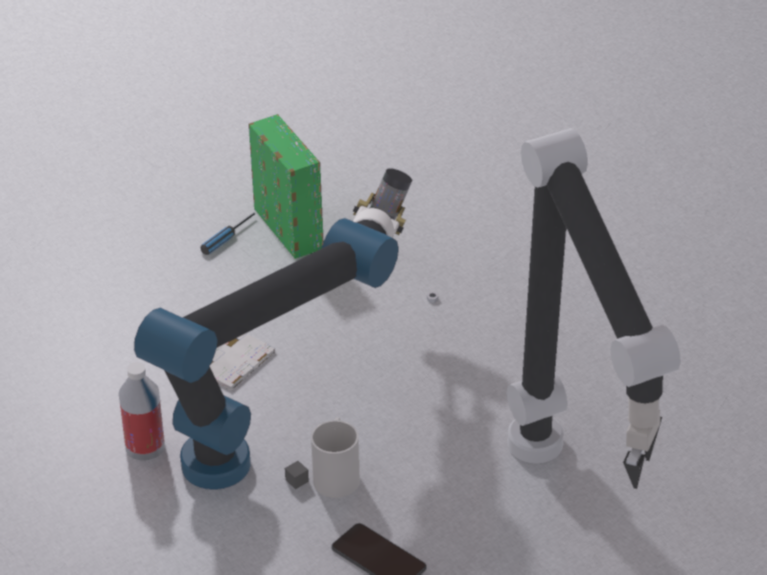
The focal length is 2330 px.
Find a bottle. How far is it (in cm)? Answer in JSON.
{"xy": [141, 414], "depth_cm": 386.3}
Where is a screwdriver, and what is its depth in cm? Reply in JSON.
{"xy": [221, 237], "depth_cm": 434.7}
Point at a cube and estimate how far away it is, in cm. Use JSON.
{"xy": [296, 474], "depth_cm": 386.1}
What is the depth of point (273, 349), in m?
4.124
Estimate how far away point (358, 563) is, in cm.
373.6
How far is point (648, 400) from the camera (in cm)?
341.7
